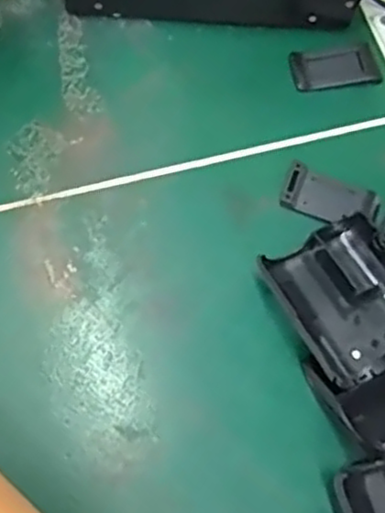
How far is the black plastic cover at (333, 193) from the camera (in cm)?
41.6
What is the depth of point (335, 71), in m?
0.450
